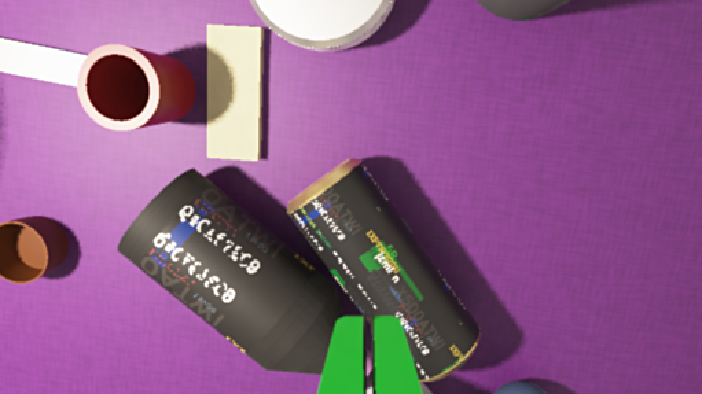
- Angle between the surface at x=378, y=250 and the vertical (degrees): 71
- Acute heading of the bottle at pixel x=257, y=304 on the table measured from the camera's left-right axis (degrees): 40
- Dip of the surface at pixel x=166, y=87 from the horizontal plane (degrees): 89
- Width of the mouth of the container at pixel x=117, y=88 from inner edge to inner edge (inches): 1.4
